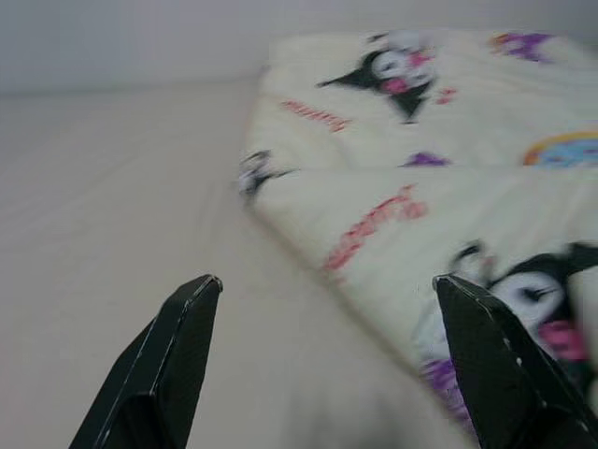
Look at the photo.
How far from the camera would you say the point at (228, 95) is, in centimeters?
Depth: 87.5 centimeters.

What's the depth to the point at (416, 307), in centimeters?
About 37.4 centimeters.

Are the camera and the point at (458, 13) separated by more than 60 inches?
no

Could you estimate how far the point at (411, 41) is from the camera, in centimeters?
It's 76.6 centimeters away.

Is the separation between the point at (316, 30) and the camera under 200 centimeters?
yes

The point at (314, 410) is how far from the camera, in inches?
Estimated at 15.6 inches.

